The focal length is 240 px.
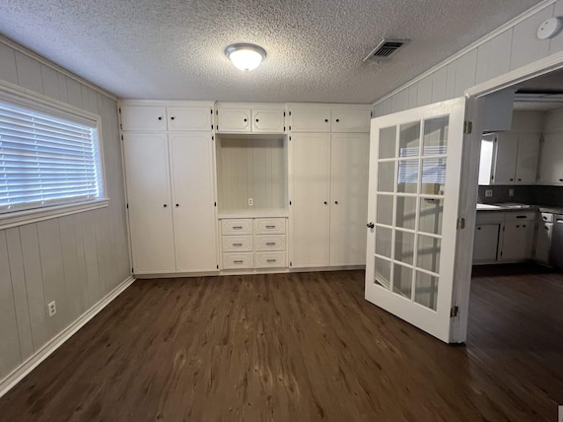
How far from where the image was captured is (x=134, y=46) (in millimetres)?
1811

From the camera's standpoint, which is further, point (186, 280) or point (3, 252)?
point (186, 280)

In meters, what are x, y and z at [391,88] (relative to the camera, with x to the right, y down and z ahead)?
(1.28, -1.43, 2.78)

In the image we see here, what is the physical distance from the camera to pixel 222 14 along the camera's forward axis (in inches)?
57.3

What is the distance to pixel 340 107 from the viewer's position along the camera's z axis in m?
3.37

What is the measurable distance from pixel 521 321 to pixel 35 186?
176 inches

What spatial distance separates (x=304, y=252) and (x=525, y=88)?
3.35 metres

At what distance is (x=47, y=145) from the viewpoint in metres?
2.05

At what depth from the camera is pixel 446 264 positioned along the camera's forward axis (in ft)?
6.78

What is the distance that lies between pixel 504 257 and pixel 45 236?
5706 millimetres

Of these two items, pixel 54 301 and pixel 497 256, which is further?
pixel 497 256

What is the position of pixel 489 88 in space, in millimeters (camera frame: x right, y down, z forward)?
(1460, -865, 1685)

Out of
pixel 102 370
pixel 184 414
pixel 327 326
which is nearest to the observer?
pixel 184 414

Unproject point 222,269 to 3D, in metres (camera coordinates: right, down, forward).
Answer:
(-0.85, 0.84, 3.55)

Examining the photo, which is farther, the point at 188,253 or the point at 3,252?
the point at 188,253

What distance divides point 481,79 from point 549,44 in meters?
0.42

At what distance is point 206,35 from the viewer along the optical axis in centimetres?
168

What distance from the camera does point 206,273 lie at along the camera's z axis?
354cm

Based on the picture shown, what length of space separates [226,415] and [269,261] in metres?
2.14

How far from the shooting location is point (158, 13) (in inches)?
56.5

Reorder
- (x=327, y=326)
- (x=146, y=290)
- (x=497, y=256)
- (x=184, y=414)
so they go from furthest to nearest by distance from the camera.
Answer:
(x=497, y=256) > (x=146, y=290) > (x=327, y=326) > (x=184, y=414)

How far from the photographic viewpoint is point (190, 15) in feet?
4.78

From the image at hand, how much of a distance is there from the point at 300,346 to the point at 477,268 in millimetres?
3299
